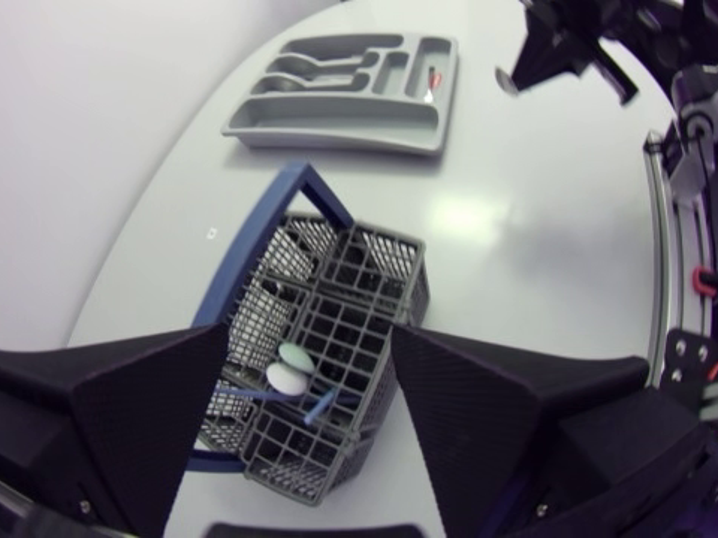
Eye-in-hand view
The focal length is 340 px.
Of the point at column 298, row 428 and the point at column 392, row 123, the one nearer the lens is the point at column 298, row 428.
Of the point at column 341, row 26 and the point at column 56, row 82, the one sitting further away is the point at column 341, row 26.
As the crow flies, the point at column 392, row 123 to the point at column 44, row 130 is 0.608 m.
